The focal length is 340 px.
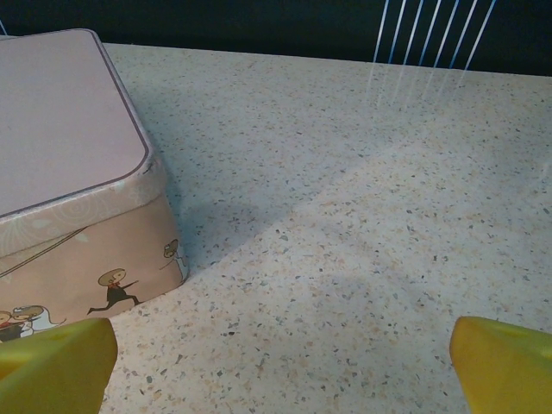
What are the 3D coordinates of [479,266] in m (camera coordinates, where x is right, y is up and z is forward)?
(0.124, -0.034, 0.205)

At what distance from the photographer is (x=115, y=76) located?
184 mm

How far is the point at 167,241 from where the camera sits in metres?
0.164

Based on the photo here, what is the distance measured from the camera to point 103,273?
153 millimetres

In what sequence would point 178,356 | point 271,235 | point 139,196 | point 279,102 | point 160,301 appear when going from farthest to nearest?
point 279,102, point 271,235, point 160,301, point 178,356, point 139,196

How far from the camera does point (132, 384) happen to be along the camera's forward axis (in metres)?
0.157

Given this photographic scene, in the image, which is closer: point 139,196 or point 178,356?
point 139,196

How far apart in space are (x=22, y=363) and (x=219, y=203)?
0.172 meters

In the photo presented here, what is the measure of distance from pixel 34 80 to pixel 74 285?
4.52 inches

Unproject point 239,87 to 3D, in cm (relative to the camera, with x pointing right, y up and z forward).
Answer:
(-4.0, 12.9, 35.2)

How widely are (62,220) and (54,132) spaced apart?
1.92 inches

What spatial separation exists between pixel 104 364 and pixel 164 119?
0.850ft

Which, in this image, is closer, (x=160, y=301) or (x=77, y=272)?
(x=77, y=272)

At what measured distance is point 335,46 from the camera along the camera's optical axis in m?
0.414

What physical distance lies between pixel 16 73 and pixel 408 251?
0.249 m

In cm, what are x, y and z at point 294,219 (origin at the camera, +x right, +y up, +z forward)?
(1.2, -0.6, 22.9)

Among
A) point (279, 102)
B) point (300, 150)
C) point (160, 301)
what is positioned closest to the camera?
point (160, 301)

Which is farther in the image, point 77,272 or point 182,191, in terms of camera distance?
point 182,191

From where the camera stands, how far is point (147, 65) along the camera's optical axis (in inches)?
15.10

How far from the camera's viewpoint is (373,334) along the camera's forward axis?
0.175 m

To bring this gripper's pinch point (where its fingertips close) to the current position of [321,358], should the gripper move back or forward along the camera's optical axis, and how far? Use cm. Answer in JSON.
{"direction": "forward", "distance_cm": 7.4}

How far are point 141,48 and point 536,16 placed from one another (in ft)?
1.489

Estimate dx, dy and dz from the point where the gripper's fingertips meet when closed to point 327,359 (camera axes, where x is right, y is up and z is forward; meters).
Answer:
(0.023, -0.039, 0.074)

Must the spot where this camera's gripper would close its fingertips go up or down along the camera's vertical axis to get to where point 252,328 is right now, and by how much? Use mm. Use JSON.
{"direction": "down", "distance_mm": 27}

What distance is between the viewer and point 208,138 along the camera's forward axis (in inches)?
11.44

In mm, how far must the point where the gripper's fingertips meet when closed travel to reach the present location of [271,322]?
90

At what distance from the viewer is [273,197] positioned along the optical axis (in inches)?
9.55
